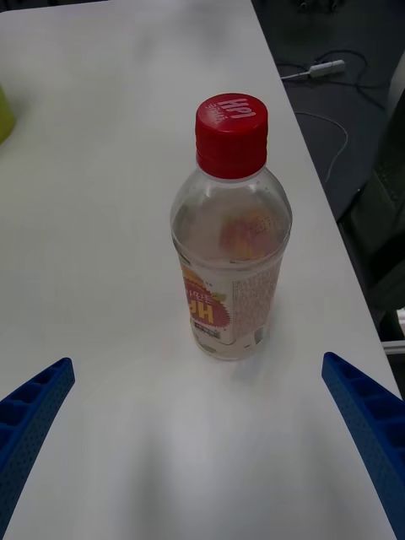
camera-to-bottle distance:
164 mm
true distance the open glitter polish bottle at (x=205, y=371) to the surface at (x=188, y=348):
Open glitter polish bottle not visible
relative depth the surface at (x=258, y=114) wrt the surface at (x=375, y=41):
-2145 mm
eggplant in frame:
False
